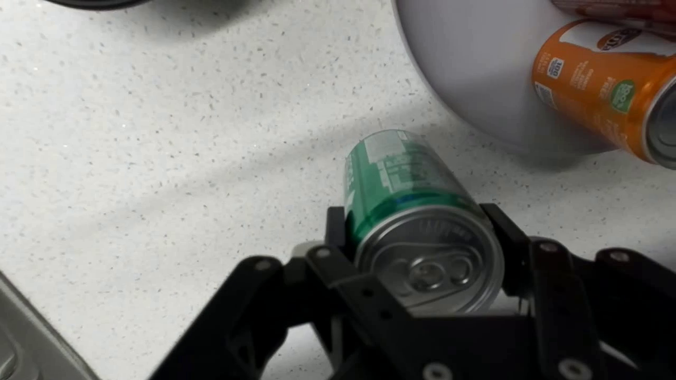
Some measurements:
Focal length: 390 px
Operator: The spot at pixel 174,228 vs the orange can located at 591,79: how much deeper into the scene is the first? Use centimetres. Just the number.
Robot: 10.3
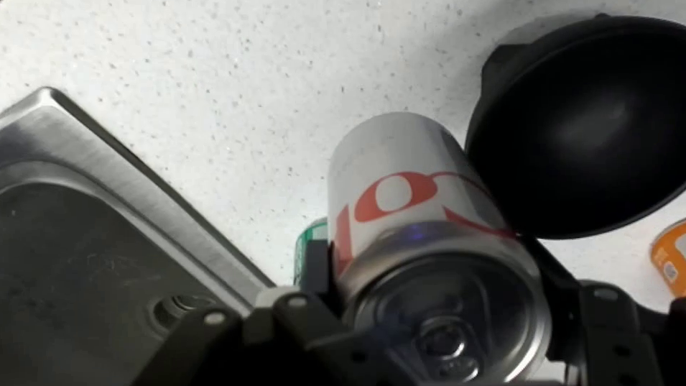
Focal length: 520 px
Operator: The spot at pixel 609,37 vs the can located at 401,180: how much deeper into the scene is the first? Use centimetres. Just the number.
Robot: 6.1
